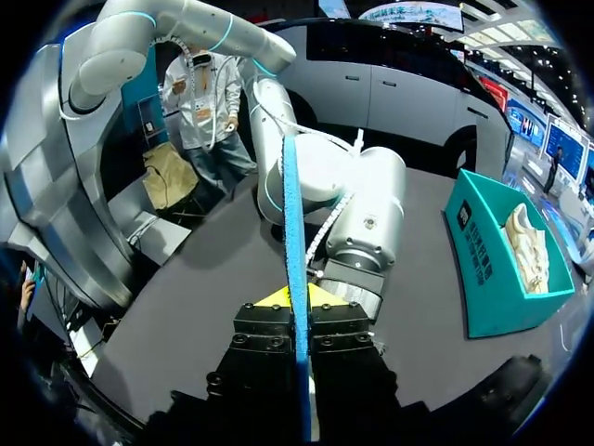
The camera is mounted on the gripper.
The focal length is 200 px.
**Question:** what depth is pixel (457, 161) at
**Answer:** Approximately 74.2 in.

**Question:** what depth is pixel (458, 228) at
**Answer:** Approximately 13.8 in.

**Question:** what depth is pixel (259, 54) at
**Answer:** Approximately 13.6 in.

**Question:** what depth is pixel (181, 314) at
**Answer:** Approximately 10.4 in.

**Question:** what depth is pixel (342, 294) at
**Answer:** Approximately 5.9 in.

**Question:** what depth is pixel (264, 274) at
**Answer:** Approximately 13.4 in.

